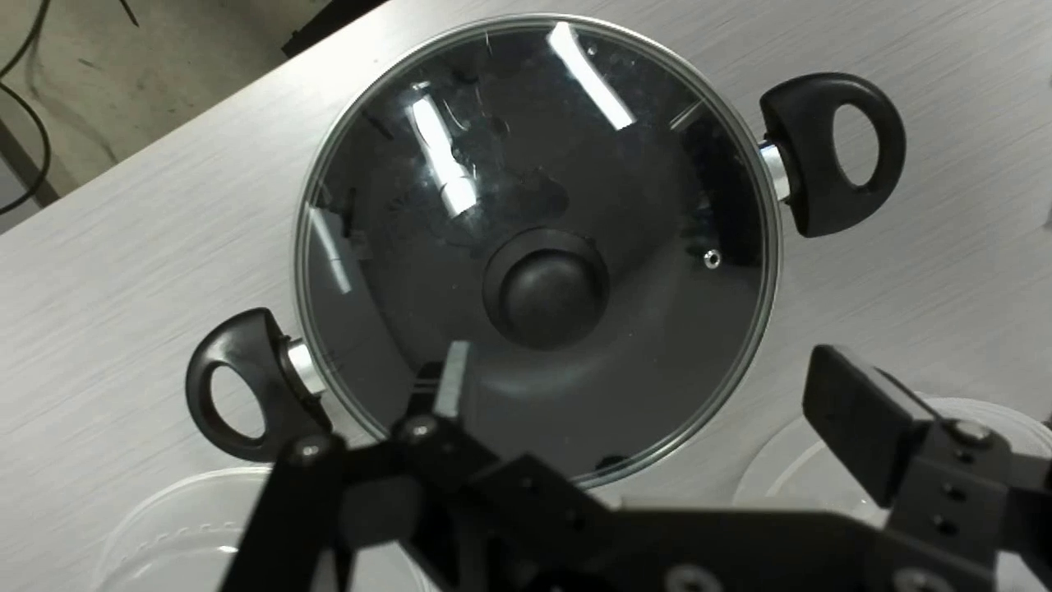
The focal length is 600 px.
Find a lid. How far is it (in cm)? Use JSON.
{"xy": [629, 286], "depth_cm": 41.0}
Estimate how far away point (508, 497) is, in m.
0.089
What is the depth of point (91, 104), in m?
1.244
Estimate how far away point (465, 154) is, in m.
0.305
